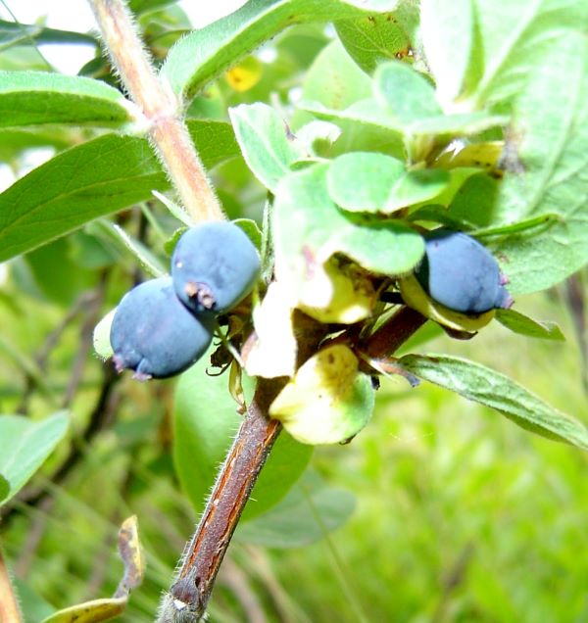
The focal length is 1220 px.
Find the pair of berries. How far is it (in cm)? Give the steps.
Location: (184, 302)
Edges: (120, 370), (243, 233)
Apparent span = sqrt((243 - 120)**2 + (370 - 233)**2) = 184 px
Physical span ~ 2.0 cm
Depth = focal length * physical span / apparent span = 1220 * 2.0 / 184 = 13.3 cm
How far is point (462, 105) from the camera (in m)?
0.133
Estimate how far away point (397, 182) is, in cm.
12.9
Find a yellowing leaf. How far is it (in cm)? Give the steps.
Location: (325, 399)
Edges: (290, 434), (358, 366)
Apparent span = sqrt((358 - 290)**2 + (434 - 366)**2) = 96 px
Physical span ~ 1.1 cm
Depth = focal length * physical span / apparent span = 1220 * 1.1 / 96 = 14.0 cm
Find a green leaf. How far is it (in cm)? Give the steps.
Location: (398, 126)
Edges: (298, 105), (502, 124)
Apparent span = sqrt((502 - 298)**2 + (124 - 105)**2) = 205 px
Physical span ~ 2.1 cm
Depth = focal length * physical span / apparent span = 1220 * 2.1 / 205 = 12.5 cm
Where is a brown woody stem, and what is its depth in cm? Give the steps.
Location: (246, 477)
Edges: (158, 621), (399, 310)
Apparent span = sqrt((399 - 158)**2 + (621 - 310)**2) = 393 px
Physical span ~ 4.5 cm
Depth = focal length * physical span / apparent span = 1220 * 4.5 / 393 = 14.0 cm
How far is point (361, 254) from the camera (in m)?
0.123
